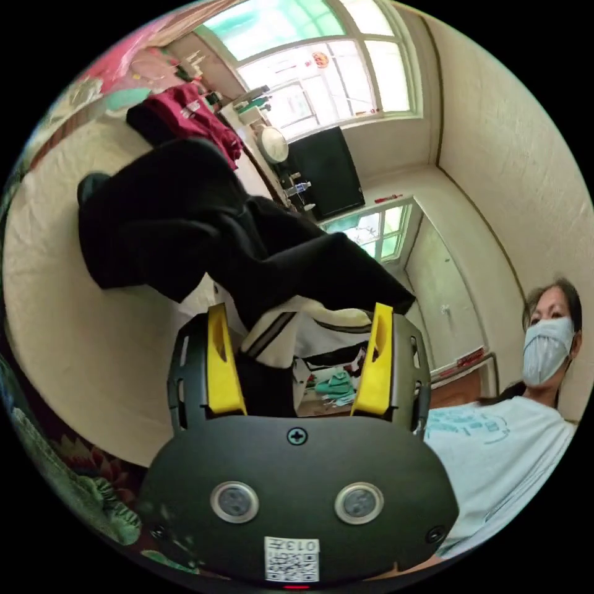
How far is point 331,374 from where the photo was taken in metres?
1.292
